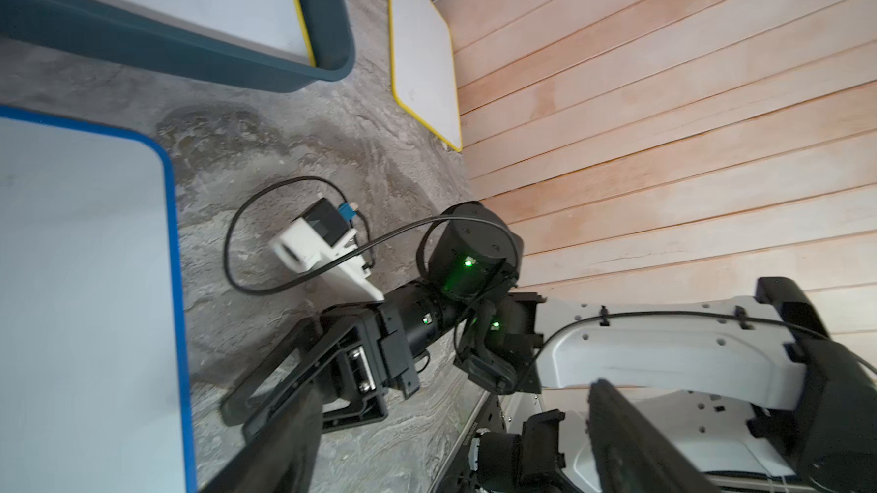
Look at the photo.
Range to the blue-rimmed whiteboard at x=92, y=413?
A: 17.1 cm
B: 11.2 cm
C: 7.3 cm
A
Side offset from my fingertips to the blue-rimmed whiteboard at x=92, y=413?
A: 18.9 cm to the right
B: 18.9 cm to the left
B
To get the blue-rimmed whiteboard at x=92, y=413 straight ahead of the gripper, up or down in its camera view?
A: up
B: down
B
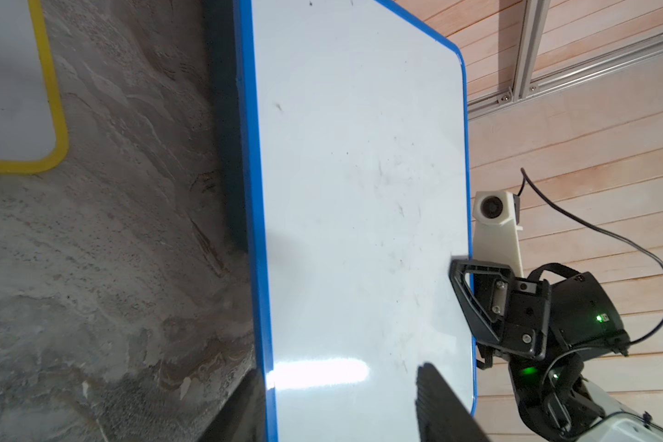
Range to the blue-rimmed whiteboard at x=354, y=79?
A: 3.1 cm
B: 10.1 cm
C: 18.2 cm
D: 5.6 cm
C
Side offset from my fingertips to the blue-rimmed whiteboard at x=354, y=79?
0.7 cm to the right
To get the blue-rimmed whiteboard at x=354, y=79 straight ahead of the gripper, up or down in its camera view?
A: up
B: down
A
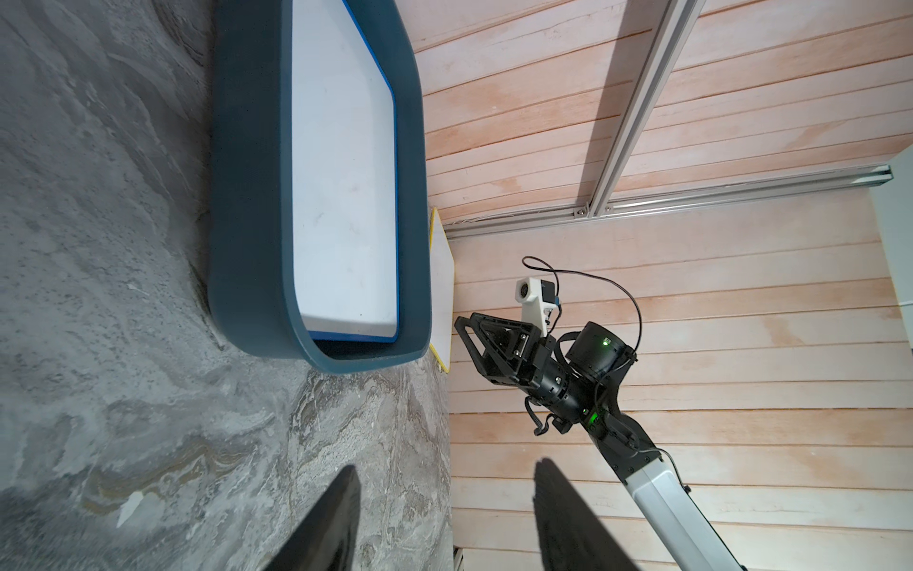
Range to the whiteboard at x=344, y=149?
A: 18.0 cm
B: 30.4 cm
B
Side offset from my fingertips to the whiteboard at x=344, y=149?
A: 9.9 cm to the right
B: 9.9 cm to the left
B
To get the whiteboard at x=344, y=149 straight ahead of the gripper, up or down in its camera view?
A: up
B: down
A
